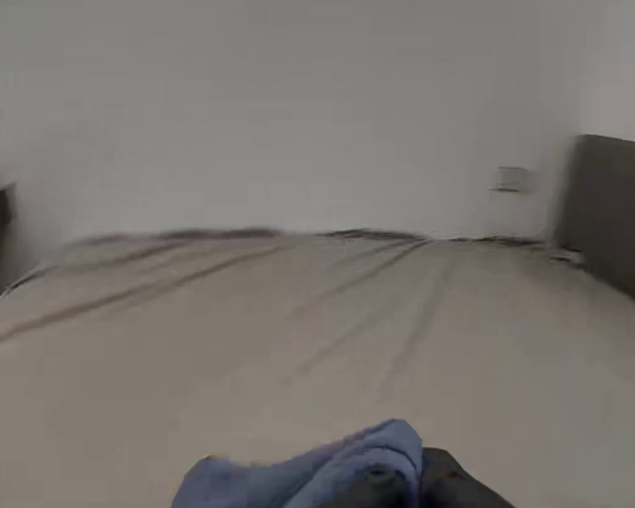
Who is nearer to the camera, the point at (443,274) or the point at (387,355)?
the point at (387,355)
what is distance of the point at (268,98) to the camera
Write numbers in words.
one thousand one hundred forty-seven millimetres
depth of the point at (599,281)
Write numbers in words.
one thousand eight millimetres
